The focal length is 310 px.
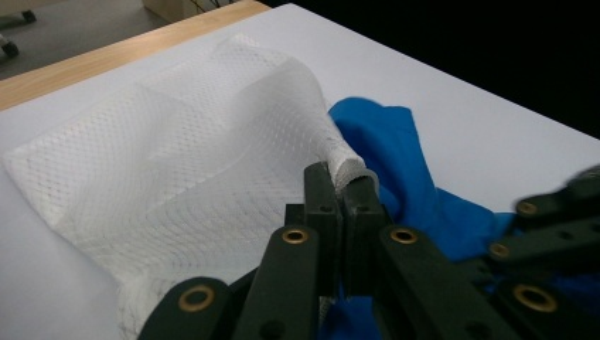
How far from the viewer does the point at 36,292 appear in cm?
19.1

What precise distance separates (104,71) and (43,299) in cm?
27.2

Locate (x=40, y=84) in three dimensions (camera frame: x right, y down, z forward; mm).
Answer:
(-295, -97, 346)

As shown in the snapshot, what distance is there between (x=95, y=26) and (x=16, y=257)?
68.16 inches

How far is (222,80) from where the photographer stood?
0.34 meters

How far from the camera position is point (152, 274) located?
18.6 centimetres

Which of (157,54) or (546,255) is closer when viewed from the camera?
(546,255)

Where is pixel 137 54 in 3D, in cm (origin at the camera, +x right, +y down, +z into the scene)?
(-20.4, -14.5, 38.6)

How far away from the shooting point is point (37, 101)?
0.995ft

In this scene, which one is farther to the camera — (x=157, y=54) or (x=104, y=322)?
(x=157, y=54)

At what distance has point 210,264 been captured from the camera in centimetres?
19.1

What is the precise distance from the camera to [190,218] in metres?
0.21

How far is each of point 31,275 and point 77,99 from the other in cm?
18.4

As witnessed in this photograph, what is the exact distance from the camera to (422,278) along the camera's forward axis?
0.189ft

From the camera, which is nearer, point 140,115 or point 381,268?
point 381,268

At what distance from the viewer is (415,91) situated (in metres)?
0.34

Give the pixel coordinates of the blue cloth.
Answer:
[395, 155]

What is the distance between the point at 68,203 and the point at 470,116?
1.222ft
